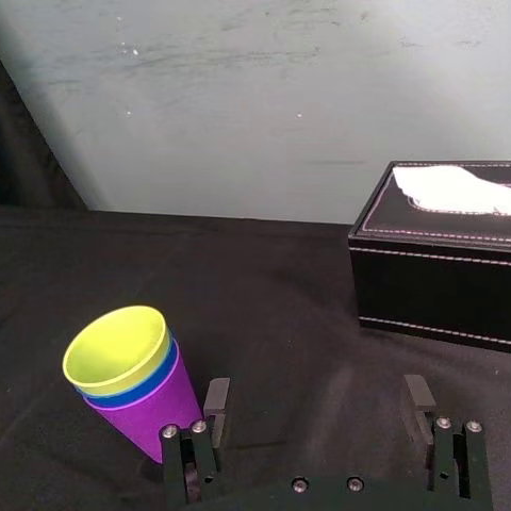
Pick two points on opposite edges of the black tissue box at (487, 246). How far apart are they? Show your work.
Actual size ≈ 15.0 cm
Edge pixels: (487, 162), (487, 347)
Size in the image = 347 - 162 = 185 px
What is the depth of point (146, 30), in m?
0.74
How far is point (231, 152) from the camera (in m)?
0.83
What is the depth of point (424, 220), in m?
0.31
